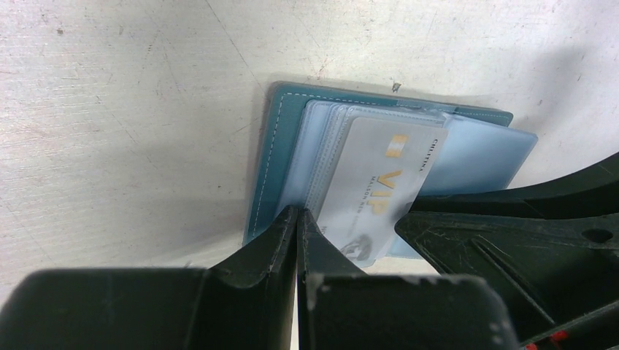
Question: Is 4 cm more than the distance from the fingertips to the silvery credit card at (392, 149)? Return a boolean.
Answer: False

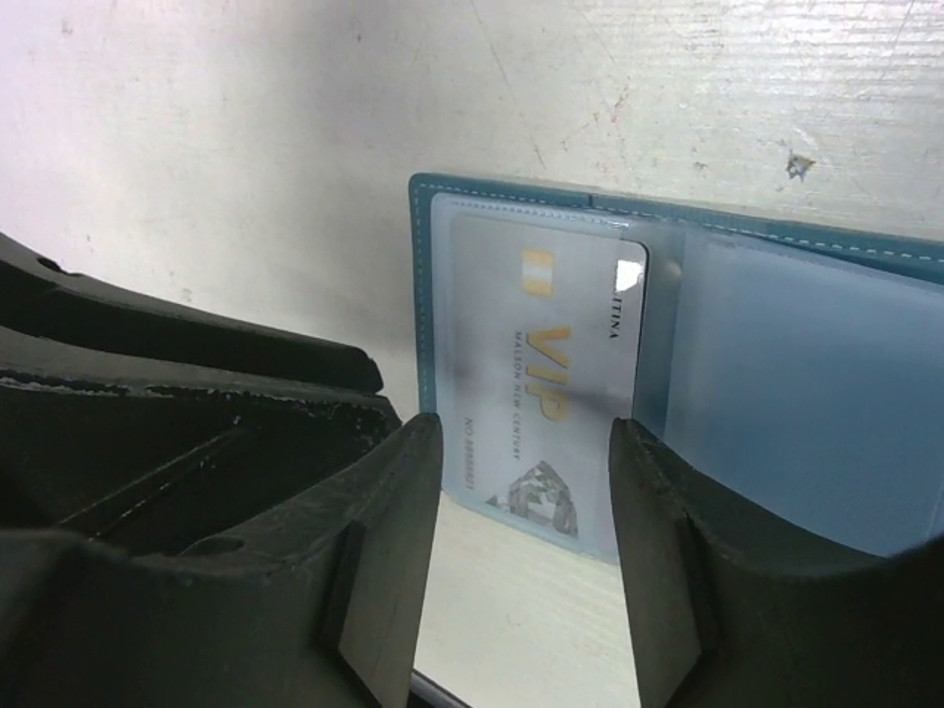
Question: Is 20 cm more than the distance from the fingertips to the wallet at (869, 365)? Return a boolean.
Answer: True

